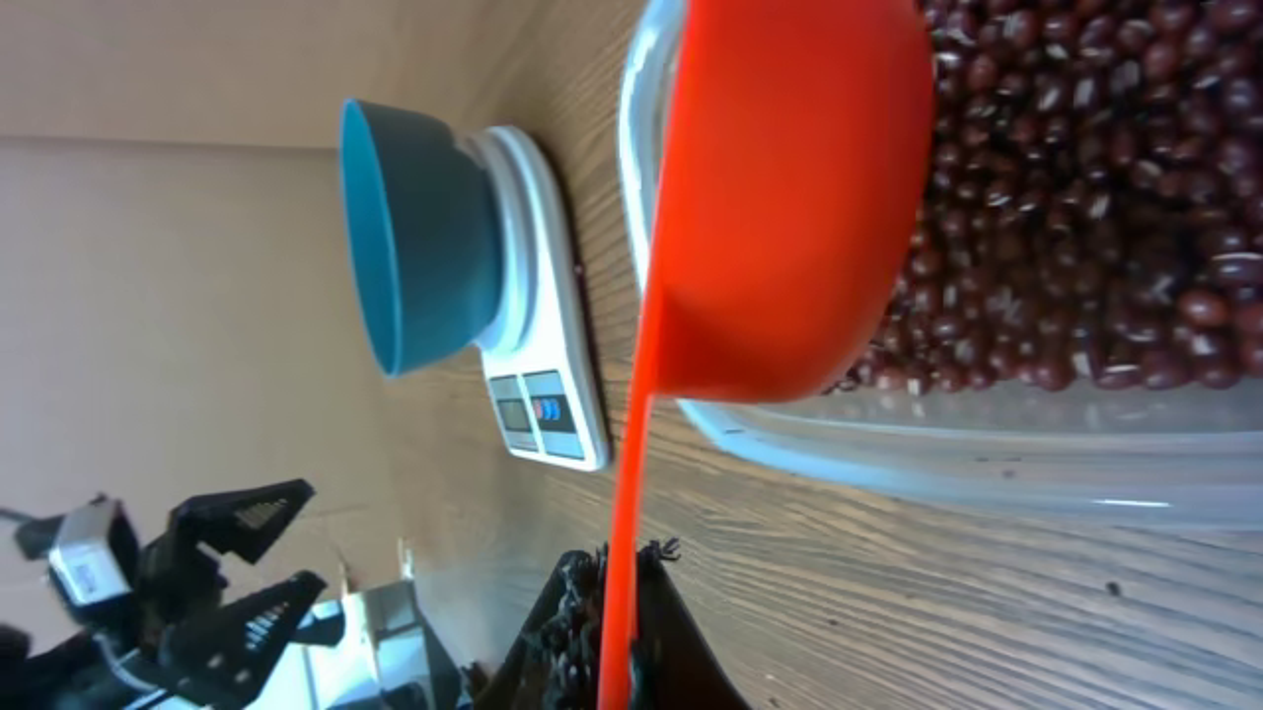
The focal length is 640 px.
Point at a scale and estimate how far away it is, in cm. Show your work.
Position in the image: (537, 363)
Edges: (493, 129), (556, 464)
Size in the image = sqrt((556 - 493)**2 + (464 - 129)**2) = 341 px
Physical size ~ 21.1 cm
Depth = focal length * physical size / size in the image = 640 * 21.1 / 341 = 39.6 cm
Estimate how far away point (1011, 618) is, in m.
0.174
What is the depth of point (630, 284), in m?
0.328
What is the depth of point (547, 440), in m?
0.416
